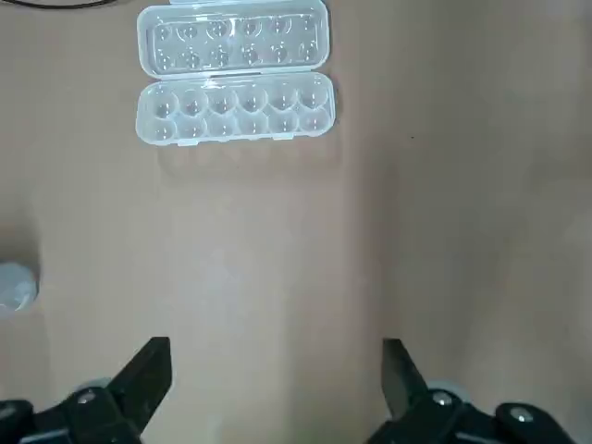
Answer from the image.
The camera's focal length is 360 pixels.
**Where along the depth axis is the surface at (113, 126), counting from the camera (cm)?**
About 60.1 centimetres

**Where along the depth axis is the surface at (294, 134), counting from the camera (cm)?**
About 56.1 centimetres

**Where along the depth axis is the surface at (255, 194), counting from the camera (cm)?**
About 61.2 centimetres

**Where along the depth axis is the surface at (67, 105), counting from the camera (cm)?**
About 59.7 centimetres

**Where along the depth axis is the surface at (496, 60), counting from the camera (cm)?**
About 58.0 centimetres

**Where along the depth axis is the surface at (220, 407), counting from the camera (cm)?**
About 65.7 centimetres

